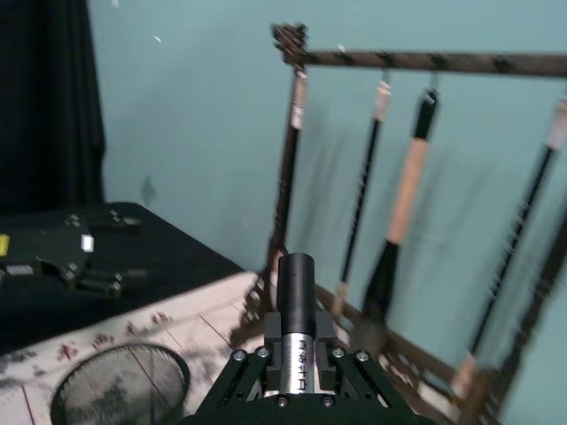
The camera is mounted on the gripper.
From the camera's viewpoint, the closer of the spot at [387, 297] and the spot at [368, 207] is the spot at [387, 297].
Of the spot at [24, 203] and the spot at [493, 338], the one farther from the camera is the spot at [24, 203].
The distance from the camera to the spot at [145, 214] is 781 millimeters.
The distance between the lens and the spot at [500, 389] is 249 millimeters.
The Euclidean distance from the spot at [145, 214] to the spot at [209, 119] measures 290 millimeters.
